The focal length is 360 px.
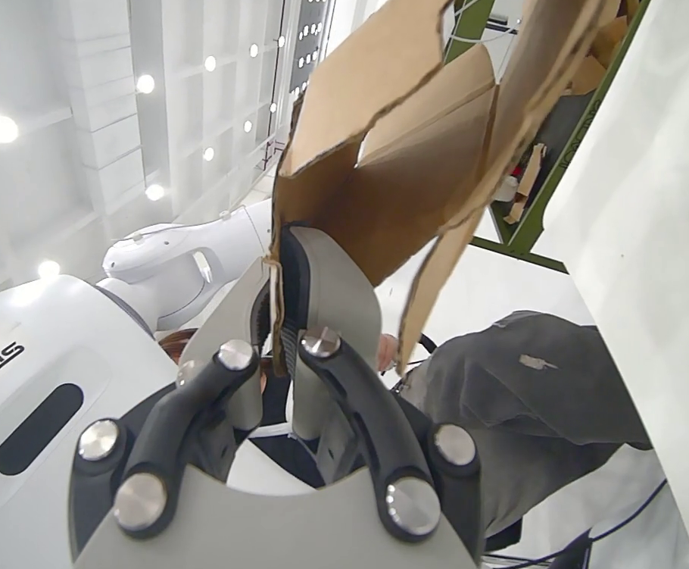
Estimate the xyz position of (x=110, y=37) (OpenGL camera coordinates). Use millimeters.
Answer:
(-2315, 2461, -3044)

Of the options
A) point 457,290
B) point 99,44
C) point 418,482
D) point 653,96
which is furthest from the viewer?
point 99,44

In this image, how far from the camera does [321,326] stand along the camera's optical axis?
98 mm

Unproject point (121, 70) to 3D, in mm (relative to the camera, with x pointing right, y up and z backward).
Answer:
(-2329, 2247, -3277)

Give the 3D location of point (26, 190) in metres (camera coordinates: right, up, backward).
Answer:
(-3.178, 0.923, -3.093)

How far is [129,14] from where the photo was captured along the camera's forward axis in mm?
3222

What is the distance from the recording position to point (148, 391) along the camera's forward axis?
11.79 inches

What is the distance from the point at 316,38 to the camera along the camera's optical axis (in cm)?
507.0

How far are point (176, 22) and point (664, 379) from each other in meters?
4.94

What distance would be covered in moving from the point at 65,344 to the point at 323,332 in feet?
0.92

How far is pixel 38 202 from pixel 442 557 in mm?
4604

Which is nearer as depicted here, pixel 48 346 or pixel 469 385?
pixel 48 346

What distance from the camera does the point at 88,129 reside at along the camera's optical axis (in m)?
3.23

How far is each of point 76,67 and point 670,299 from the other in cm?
435.0

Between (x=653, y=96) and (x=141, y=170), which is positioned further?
(x=141, y=170)

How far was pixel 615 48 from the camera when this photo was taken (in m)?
0.68

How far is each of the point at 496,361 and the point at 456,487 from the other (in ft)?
2.02

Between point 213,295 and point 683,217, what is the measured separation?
50.7cm

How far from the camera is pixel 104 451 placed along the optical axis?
6.3 cm

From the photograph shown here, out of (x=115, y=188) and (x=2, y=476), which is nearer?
(x=2, y=476)

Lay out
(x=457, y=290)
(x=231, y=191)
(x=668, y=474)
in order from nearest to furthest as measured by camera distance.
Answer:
(x=668, y=474) < (x=457, y=290) < (x=231, y=191)

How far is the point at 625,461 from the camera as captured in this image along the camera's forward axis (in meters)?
0.97

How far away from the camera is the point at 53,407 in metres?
0.24
